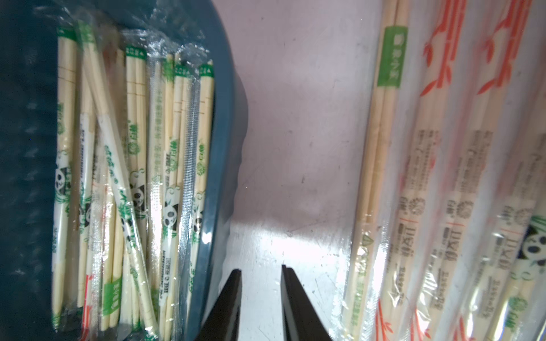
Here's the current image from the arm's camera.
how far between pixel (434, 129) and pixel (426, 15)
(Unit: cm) 5.5 cm
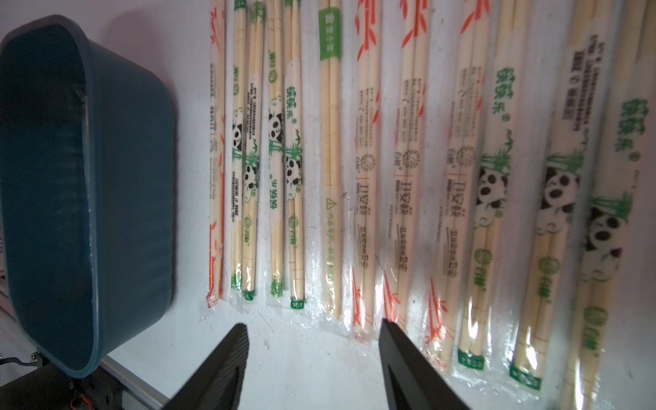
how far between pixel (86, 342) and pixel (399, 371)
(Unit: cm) 27.4 cm
